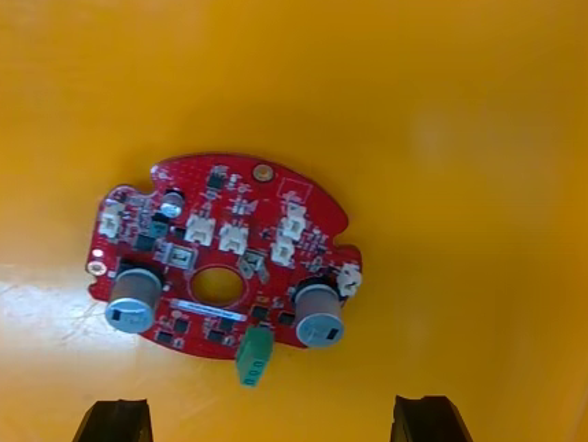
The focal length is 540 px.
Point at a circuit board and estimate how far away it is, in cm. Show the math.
Position in the image: (222, 262)
Opposite edges: (99, 205), (341, 307)
Size in the image = √((341 - 99)² + (307 - 205)²) = 263 px
True size ≈ 8.9 cm
Distance from the camera = focal length · true size / size in the image = 540 · 8.9 / 263 = 18.3 cm
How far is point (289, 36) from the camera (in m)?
0.17
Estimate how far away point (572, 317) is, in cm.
21.7
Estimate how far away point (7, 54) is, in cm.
16.3
